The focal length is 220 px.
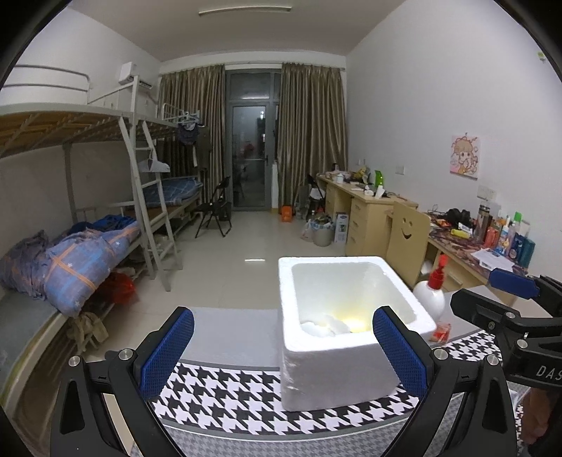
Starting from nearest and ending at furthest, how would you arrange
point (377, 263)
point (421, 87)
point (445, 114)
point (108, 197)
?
point (377, 263), point (445, 114), point (421, 87), point (108, 197)

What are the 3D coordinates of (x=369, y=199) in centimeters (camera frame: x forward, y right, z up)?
(165.5, 71.3, 37.2)

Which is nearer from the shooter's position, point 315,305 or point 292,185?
point 315,305

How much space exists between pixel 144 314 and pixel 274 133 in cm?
329.9

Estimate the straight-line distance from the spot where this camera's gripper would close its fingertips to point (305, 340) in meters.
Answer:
0.078

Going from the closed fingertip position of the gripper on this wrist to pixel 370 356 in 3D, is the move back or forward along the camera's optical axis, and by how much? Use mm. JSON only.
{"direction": "forward", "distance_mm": 56}

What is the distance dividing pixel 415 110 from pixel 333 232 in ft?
5.538

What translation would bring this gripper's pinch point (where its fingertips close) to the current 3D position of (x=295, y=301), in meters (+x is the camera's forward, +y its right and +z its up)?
(0.106, 0.015, -0.029)

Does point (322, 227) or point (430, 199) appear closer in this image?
point (430, 199)

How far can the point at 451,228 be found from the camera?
3.358 ft

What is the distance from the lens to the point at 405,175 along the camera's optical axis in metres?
1.870

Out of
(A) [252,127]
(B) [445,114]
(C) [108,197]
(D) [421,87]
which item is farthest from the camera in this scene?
(A) [252,127]

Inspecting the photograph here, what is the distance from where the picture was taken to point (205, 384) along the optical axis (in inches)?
10.75

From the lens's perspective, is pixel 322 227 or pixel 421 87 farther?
pixel 322 227

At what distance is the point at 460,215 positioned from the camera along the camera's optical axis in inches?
39.85

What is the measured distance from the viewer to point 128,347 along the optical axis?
101.9 cm

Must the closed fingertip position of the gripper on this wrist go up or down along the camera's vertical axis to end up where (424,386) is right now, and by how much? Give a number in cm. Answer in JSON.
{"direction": "down", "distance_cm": 1.6}

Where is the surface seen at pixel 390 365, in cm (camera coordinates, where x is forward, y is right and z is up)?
(20.0, 12.4, -13.9)

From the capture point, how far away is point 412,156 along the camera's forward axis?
169.3 cm

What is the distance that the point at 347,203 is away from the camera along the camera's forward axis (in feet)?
8.195

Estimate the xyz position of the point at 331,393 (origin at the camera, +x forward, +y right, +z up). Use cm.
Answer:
(21.7, 6.0, -18.4)

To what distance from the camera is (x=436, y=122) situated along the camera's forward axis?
125.8 cm

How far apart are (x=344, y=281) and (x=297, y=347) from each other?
0.603ft

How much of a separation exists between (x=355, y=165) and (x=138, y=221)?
3023mm

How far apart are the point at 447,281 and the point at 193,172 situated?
3670 millimetres

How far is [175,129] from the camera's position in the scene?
2.217 meters

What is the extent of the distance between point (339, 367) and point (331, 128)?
378.2 centimetres
